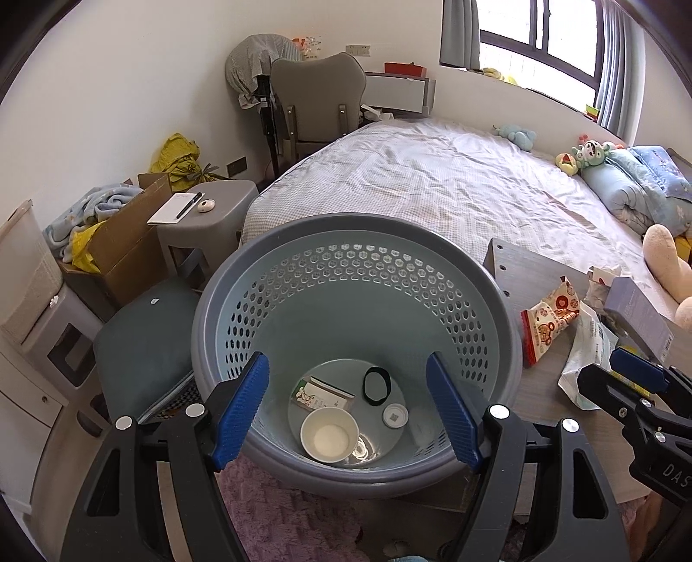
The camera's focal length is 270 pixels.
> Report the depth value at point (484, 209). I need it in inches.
I'd say 21.7 in.
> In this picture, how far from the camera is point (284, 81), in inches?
Maybe 37.1 in.
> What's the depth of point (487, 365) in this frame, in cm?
20.2 cm, roughly.
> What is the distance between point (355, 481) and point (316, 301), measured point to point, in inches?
I'd say 9.7 in.
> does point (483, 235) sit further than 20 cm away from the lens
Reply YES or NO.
YES
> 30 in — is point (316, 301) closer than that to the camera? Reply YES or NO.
YES
